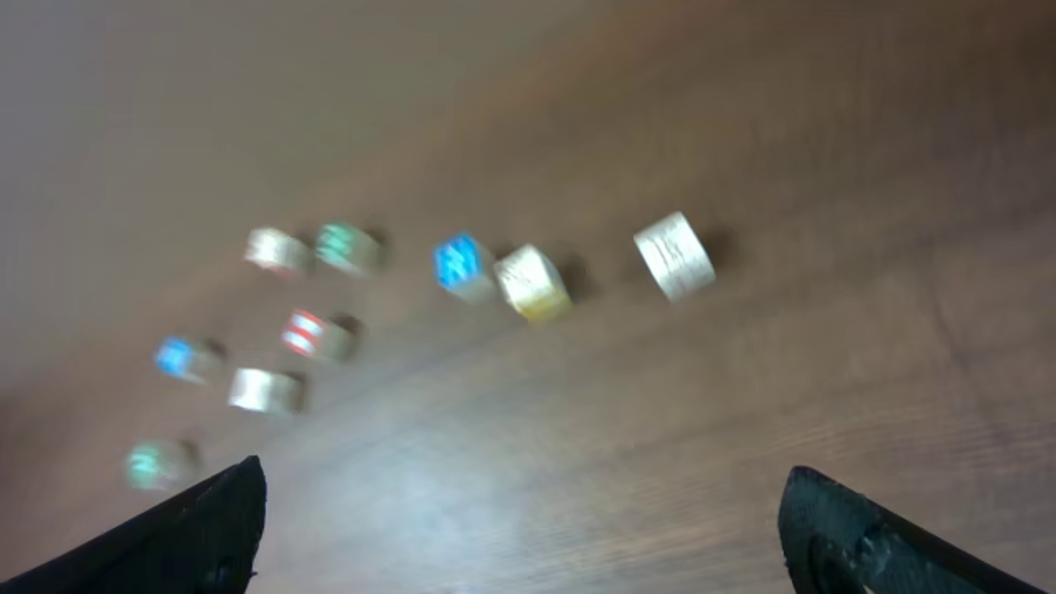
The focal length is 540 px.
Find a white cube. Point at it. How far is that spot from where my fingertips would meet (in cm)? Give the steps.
Where the fingertips would meet: at (521, 492), depth ≈ 9.5 cm
White cube: at (669, 245), depth ≈ 30.1 cm
Ahead = object depth − fingertip depth = 30.1 − 9.5 = 20.6 cm
Right of the fingertips ≈ 8.2 cm
Down from the fingertips ≈ -6.3 cm
Straight-line distance = √(ahead² + right² + down²) = √(20.6² + 8.2² + (-6.3)²) = 23.0 cm
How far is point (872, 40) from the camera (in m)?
0.315
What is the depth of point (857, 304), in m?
0.272
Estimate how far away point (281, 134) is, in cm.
47.6
